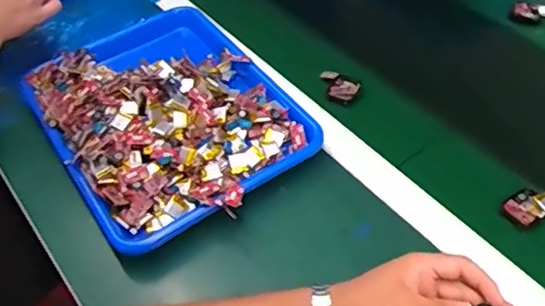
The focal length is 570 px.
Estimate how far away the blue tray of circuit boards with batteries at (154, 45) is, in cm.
67.2
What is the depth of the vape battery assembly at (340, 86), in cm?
71.9
